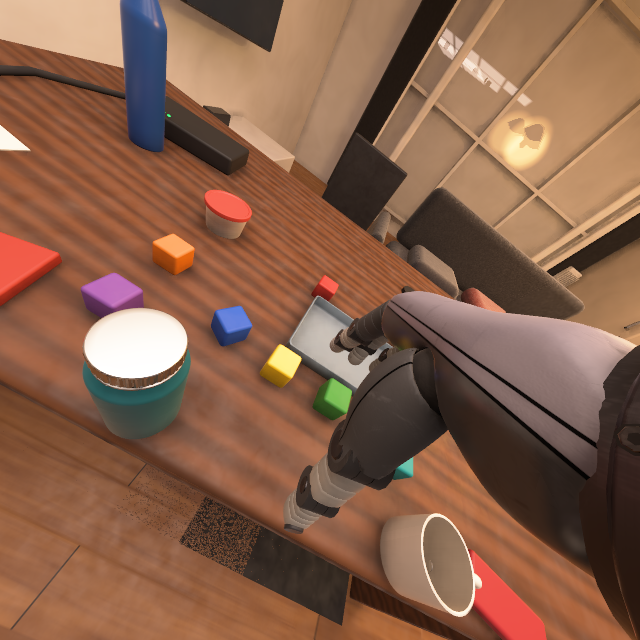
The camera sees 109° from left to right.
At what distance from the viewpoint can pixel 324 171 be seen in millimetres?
3364

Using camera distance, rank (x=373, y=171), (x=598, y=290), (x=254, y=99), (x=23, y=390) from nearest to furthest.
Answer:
(x=23, y=390)
(x=373, y=171)
(x=254, y=99)
(x=598, y=290)

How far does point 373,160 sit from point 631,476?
5.648ft

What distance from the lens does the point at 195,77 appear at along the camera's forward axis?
1.415 meters

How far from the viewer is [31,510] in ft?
1.988

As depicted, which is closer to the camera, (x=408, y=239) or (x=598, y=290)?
(x=408, y=239)

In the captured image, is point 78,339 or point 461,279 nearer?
point 78,339

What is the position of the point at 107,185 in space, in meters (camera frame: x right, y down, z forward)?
(-0.398, -0.252, 0.426)

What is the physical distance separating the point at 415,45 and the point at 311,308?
339.4 centimetres

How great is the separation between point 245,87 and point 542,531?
104.97 inches

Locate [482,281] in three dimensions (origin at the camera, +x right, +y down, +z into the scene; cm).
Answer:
(171.7, -40.7, 240.7)

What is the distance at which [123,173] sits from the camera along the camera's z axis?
46.5 centimetres

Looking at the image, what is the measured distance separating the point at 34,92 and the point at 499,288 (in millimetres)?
3144

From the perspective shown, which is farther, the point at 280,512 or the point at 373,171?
the point at 373,171

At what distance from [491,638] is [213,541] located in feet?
2.541

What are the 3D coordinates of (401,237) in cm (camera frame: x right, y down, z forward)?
(86.0, -87.0, 240.4)

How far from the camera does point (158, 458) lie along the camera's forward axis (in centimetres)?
24.6

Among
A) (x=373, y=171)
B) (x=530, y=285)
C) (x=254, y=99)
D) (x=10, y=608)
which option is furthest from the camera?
(x=530, y=285)

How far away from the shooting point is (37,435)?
0.684 meters

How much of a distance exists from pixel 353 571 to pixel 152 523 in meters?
0.761

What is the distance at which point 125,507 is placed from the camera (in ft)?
2.255

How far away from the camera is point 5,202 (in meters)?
0.319

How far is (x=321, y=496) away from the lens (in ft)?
0.317
